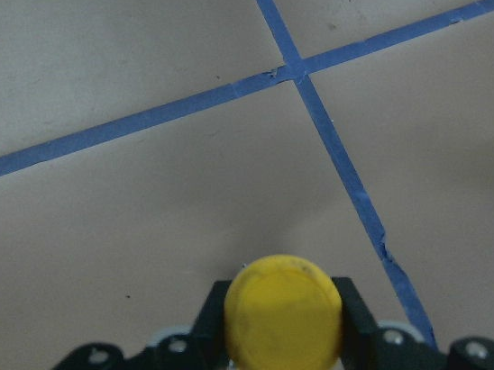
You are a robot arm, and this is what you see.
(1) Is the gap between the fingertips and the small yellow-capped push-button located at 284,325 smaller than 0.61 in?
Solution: no
